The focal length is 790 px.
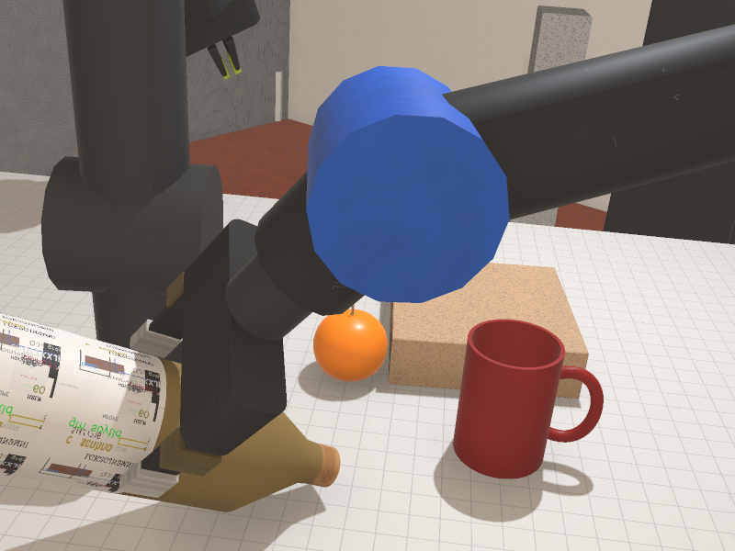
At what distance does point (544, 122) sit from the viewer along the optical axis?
33.2cm

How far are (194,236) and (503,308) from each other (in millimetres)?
336

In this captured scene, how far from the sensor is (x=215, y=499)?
19.78 inches

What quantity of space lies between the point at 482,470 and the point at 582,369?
0.111 m

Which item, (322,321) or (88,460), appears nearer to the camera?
(88,460)

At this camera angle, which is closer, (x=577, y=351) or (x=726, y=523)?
(x=726, y=523)

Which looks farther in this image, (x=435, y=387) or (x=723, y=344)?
(x=723, y=344)

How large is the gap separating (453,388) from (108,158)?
366 mm

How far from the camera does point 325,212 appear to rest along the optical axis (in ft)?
1.027

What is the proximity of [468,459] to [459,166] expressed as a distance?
0.375 m

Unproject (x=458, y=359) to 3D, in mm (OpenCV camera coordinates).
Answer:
(83, 76, 712)

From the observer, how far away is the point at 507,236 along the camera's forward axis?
1063 mm

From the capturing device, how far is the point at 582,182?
1.131 feet

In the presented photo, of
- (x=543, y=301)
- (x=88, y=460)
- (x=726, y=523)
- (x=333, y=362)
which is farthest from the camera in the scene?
(x=543, y=301)

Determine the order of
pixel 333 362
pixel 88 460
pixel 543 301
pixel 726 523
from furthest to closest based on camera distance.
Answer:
pixel 543 301 > pixel 333 362 > pixel 726 523 > pixel 88 460

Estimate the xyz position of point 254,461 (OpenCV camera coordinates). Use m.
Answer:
(-0.072, 0.119, 0.502)

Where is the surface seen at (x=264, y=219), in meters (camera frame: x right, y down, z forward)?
(-0.050, -0.027, 0.382)

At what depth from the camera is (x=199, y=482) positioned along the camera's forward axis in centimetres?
48.8

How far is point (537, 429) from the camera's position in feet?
1.985

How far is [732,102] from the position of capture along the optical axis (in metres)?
0.344

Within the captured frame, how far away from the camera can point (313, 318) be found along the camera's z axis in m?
0.830

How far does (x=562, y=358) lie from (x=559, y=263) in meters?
0.422

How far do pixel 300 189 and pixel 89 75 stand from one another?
248 millimetres
